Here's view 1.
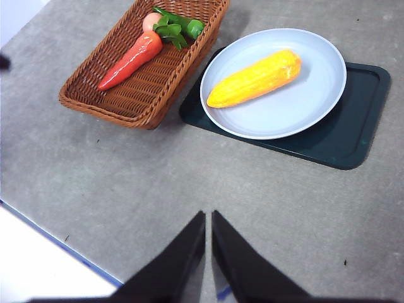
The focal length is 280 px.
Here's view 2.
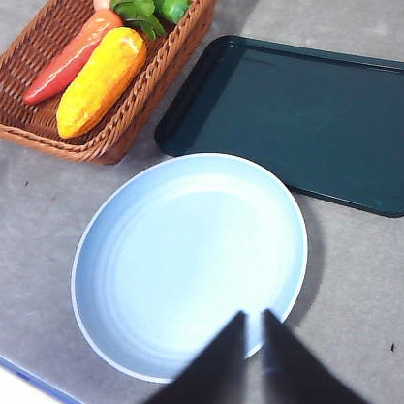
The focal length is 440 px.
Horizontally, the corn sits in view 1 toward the right.
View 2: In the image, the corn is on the left.
